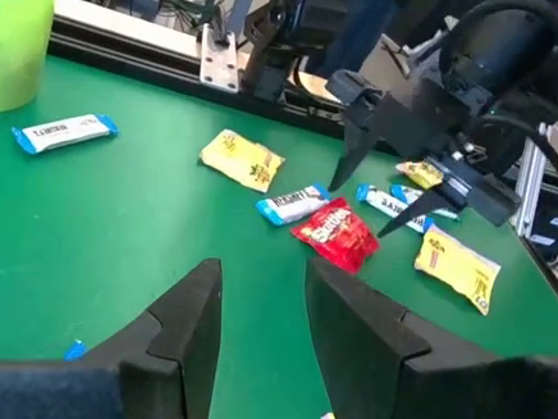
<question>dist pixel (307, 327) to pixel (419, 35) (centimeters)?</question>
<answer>about 244.1 centimeters</answer>
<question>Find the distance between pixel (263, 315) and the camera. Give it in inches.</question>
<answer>about 12.6 inches</answer>
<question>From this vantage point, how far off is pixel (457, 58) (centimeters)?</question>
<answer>about 31.1 centimeters</answer>
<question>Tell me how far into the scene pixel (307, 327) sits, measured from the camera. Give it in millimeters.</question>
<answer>about 329 millimeters</answer>
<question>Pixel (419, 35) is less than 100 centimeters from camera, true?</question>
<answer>no</answer>
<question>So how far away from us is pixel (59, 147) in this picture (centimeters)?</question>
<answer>about 35.3 centimeters</answer>
